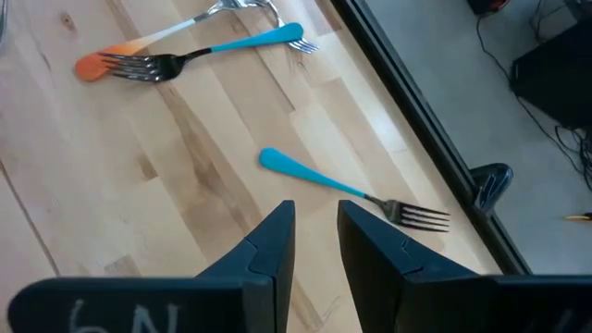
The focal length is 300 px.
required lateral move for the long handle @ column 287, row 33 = left
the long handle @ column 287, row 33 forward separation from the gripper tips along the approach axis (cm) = 26
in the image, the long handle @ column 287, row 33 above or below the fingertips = above
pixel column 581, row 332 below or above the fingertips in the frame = below
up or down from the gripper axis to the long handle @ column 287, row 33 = up
